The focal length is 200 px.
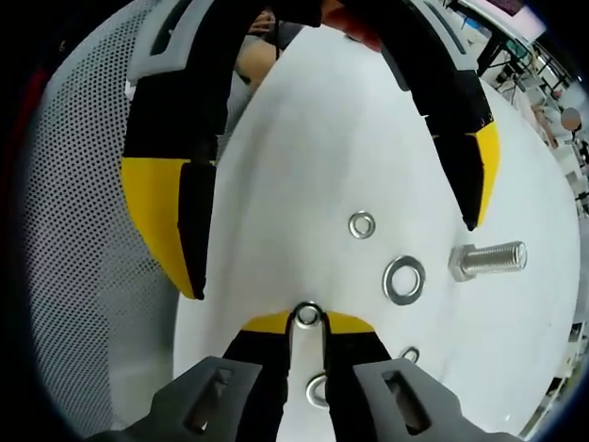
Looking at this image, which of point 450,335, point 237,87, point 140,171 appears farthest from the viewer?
point 237,87

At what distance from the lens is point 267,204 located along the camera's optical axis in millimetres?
141

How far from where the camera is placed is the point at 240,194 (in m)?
0.144

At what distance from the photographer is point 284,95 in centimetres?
16.7

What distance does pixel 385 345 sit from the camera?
0.372ft

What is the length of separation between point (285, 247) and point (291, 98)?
139 millimetres

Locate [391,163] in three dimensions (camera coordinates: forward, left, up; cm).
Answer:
(14.5, -7.9, 4.7)

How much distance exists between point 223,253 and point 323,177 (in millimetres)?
90

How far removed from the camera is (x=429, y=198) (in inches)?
5.40

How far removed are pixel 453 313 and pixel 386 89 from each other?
9.10 inches

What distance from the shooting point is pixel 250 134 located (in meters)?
0.157

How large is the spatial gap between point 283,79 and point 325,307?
8.53 inches

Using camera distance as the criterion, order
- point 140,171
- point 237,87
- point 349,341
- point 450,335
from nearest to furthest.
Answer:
1. point 140,171
2. point 349,341
3. point 450,335
4. point 237,87

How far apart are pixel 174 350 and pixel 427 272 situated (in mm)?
211

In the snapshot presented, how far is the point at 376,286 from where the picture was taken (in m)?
0.124

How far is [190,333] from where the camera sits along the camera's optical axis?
4.78 inches

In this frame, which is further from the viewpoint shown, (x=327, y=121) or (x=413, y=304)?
(x=327, y=121)

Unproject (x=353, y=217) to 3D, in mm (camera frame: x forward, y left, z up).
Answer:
(136, -42, 3)

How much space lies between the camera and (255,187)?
0.476 ft

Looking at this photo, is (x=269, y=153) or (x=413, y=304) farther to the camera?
(x=269, y=153)

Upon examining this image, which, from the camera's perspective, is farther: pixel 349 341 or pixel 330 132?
pixel 330 132

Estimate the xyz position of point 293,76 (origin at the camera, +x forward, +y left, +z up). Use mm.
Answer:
(175, 2, 155)

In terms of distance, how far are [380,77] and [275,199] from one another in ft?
0.628
